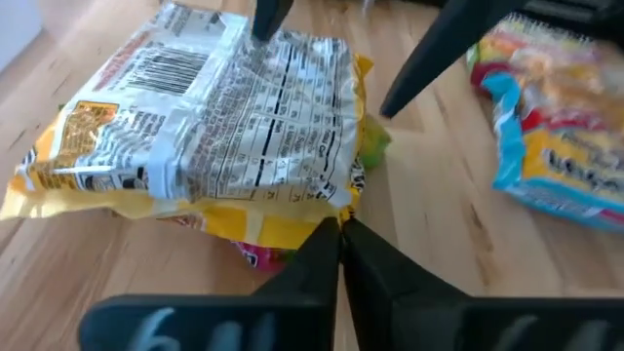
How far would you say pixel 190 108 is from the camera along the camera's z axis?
0.109 m

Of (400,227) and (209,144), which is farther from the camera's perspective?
(400,227)

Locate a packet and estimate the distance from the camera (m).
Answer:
[215,128], 0.107 m

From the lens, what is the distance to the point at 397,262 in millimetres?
72

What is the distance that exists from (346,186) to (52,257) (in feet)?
0.418

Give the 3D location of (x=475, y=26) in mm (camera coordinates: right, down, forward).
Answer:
(46, -44, 90)

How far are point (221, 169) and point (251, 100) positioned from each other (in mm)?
34

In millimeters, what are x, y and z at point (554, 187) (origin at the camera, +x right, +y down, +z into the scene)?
(134, 5, 175)

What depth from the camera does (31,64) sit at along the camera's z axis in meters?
0.193

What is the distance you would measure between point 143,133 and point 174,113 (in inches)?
0.47

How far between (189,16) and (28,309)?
13.8 centimetres

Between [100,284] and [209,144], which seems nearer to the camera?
[209,144]

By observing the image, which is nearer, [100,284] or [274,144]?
[274,144]

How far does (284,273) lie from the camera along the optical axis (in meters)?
0.066

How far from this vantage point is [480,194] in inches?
7.76

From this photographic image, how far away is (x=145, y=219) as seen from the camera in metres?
0.148

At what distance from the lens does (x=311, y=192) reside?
4.00 inches

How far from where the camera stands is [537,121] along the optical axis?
19.9cm
